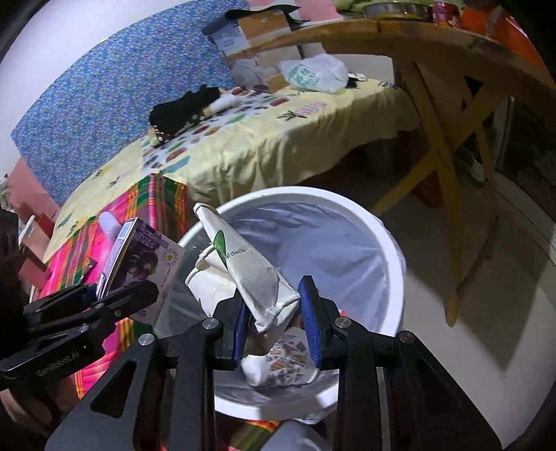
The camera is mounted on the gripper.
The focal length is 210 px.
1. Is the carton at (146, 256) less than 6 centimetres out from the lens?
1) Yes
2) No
2)
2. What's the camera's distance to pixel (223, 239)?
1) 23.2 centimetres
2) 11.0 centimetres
2)
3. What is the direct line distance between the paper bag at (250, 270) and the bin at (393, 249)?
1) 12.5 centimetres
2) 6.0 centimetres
1)
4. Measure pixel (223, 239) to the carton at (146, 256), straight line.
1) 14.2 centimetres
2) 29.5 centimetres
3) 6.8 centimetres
3)
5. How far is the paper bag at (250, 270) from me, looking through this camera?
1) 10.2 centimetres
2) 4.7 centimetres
1)
